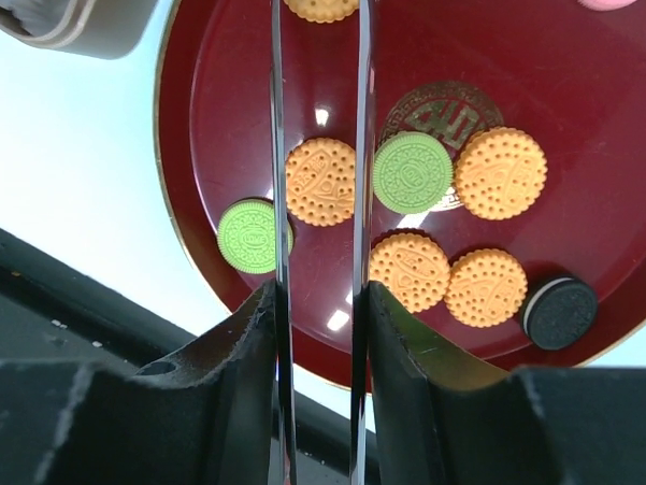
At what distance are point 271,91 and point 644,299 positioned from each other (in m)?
0.240

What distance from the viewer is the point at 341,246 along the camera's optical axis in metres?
0.250

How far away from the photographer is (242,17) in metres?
0.214

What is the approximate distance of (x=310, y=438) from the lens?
0.305 metres

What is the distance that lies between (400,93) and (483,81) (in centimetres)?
4.4

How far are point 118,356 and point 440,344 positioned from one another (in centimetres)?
26.2

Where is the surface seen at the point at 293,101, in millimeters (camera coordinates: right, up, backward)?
(-16, 76, -226)

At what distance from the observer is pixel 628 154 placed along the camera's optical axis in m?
0.227

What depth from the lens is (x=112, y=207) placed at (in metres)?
0.254

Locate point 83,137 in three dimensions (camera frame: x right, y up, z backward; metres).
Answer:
(-0.138, 0.061, -0.242)

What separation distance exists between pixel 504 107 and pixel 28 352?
0.339 m

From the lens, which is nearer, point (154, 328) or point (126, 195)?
point (126, 195)

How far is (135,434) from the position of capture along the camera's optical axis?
0.032 m

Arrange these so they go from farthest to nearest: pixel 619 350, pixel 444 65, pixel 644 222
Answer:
1. pixel 619 350
2. pixel 644 222
3. pixel 444 65

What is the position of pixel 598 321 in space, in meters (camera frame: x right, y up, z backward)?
(0.166, -0.047, -0.249)

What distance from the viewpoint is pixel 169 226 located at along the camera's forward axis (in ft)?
0.842

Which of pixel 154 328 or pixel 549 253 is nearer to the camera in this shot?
pixel 549 253

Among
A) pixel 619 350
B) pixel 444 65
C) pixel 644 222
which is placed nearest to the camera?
pixel 444 65

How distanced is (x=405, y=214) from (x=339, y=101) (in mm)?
73

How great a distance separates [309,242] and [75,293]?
16.2cm

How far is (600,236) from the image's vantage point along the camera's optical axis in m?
0.242

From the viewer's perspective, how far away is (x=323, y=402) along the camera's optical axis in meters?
0.293

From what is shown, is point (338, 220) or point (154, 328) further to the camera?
point (154, 328)
